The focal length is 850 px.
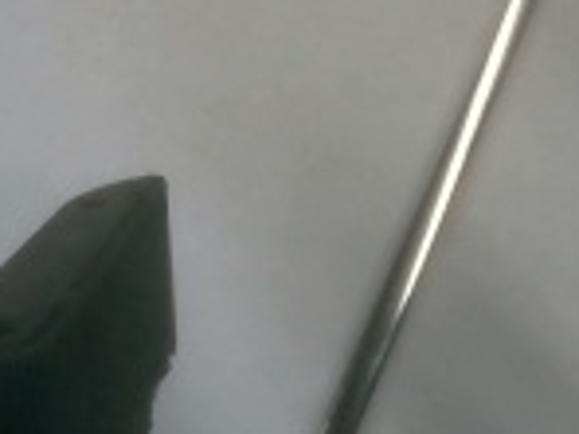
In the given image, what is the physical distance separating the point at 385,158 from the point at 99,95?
0.170 feet

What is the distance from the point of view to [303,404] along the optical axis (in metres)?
0.143

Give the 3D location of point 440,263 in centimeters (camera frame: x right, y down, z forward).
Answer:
(2.6, 0.8, 14.5)

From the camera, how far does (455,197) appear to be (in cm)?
14.7

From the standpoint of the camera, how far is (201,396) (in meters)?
0.145

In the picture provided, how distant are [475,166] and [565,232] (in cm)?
1.9

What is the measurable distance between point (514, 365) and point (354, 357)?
0.089 ft

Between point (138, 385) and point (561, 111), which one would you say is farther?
point (561, 111)

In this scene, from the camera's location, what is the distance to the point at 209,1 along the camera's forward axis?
0.508 ft

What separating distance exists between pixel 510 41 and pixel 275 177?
4.9cm

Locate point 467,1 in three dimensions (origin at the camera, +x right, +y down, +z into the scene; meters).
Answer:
(0.033, -0.039, 0.152)

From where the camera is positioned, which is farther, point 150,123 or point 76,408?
point 150,123

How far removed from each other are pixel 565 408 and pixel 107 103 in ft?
0.311

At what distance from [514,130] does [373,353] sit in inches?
1.82

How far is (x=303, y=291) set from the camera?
0.146 m

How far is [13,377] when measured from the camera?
6.8cm

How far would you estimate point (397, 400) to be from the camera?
143mm

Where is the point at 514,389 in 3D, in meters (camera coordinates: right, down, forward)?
(0.038, 0.029, 0.142)

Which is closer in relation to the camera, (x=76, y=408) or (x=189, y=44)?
(x=76, y=408)

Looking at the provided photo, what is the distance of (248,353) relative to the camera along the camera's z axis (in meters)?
0.145

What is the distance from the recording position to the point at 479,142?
14.8 centimetres
